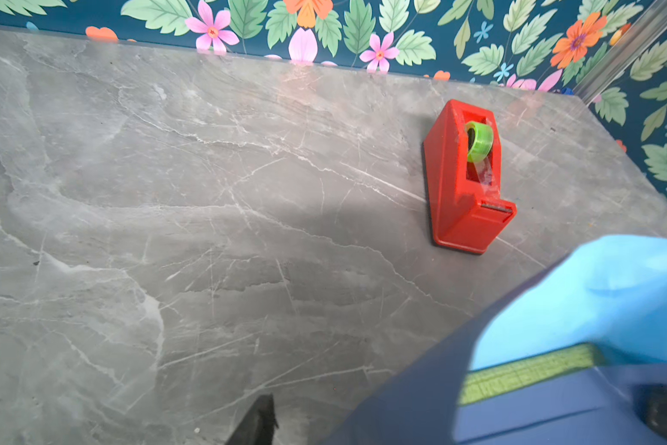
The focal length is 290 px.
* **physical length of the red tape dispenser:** 6.4 inches.
